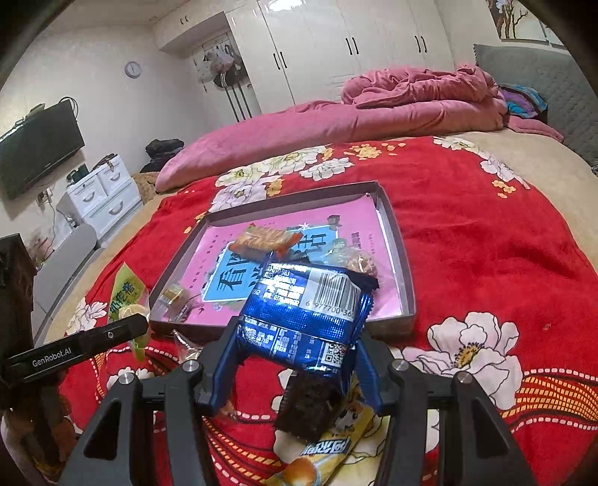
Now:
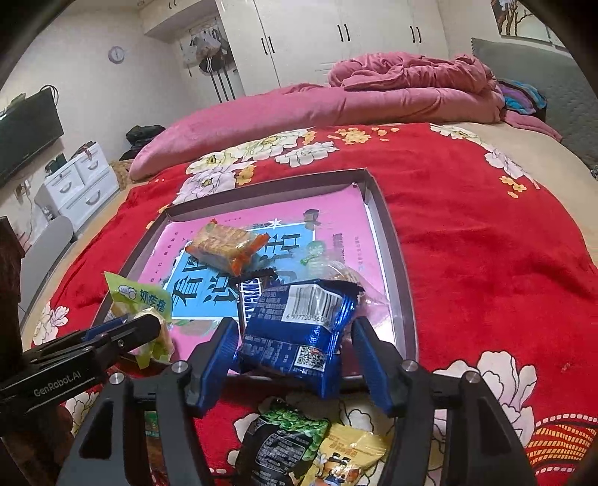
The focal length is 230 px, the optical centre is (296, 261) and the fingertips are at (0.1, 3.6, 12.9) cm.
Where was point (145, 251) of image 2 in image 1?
[189, 251]
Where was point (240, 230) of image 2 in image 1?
[278, 230]
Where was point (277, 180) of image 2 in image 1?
[303, 191]
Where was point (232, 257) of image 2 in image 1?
[274, 249]
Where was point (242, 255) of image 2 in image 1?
[281, 249]
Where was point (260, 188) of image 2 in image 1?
[289, 199]
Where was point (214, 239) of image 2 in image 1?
[256, 238]
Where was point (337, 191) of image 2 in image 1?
[354, 200]
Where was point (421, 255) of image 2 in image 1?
[419, 245]
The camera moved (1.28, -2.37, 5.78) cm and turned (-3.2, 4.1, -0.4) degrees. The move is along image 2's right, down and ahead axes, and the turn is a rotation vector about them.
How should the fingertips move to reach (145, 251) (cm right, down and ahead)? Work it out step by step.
Same point in image 1: (189, 251)
Lens distortion: too large to triangulate
Depth: about 26.9 cm
Right of the camera: about -20.9 cm
Down from the camera: about -1.4 cm
Offset = (right, down, depth) - fingertips = (-20.9, -1.4, 26.9) - (0.1, 3.6, 12.9) = (-21.0, -5.0, 14.0) cm
Would the fingertips close on that exact spot? no
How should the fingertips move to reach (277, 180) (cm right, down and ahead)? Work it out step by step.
Same point in image 1: (303, 191)
Lens distortion: too large to triangulate
Depth: about 27.3 cm
Right of the camera: about -2.4 cm
Down from the camera: about -10.2 cm
Offset = (right, down, depth) - fingertips = (-2.4, -10.2, 27.3) - (0.1, 3.6, 12.9) = (-2.5, -13.8, 14.4) cm
Would the fingertips close on that exact spot? no
